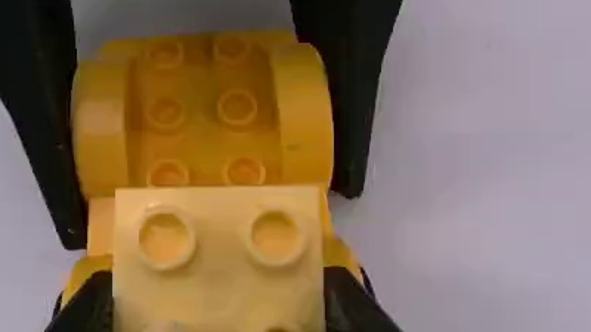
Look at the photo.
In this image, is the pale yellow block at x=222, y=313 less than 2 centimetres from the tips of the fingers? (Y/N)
Y
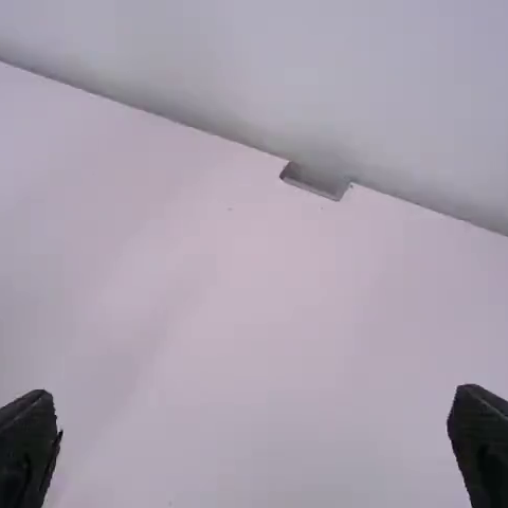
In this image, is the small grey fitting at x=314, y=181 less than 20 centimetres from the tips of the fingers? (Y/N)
N
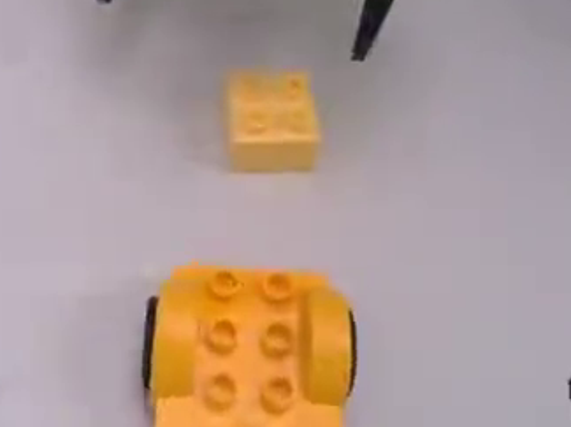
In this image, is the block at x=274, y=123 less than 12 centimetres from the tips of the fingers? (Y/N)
N
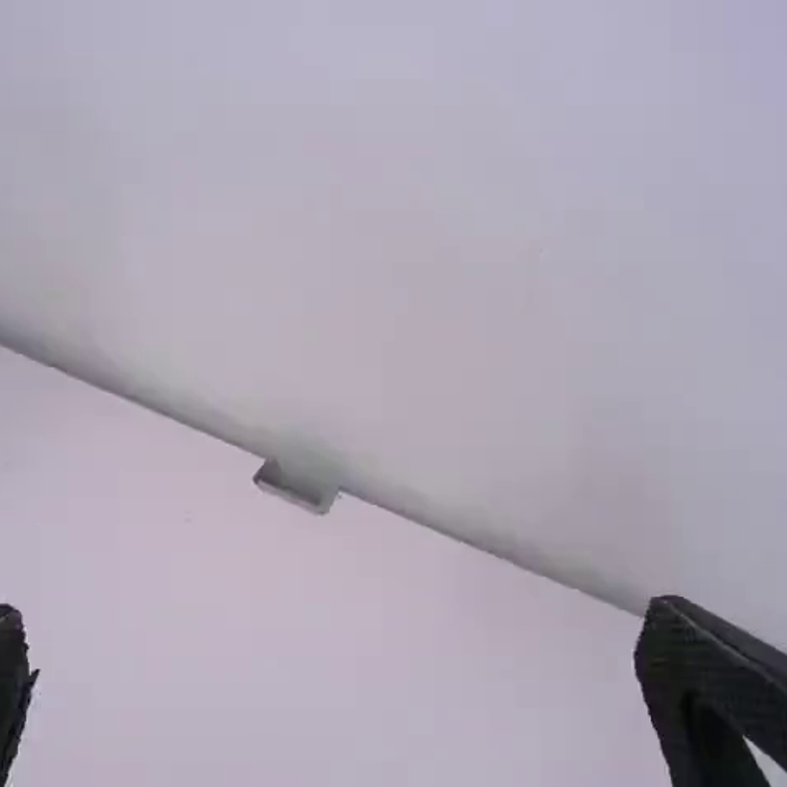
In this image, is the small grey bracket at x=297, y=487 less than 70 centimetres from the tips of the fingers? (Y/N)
Y
